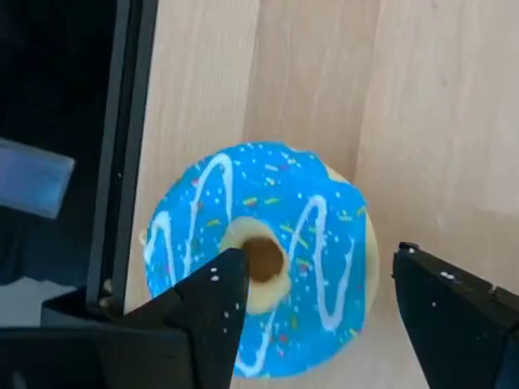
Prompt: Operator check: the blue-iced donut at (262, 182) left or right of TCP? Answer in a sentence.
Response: Relative to the end effector, the blue-iced donut at (262, 182) falls on the left.

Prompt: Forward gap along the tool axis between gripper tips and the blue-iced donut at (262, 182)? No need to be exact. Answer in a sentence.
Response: The blue-iced donut at (262, 182) lies ahead of the gripper tips, along the gripper axis, by 1 centimeter.

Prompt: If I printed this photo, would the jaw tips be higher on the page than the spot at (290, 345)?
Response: Yes.

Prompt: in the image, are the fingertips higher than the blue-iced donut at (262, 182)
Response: No.

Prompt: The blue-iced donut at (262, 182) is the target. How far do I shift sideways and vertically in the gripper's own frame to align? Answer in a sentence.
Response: The alignment correction needed for the blue-iced donut at (262, 182) in the tool frame is 1.9 cm left and 2.1 cm up.

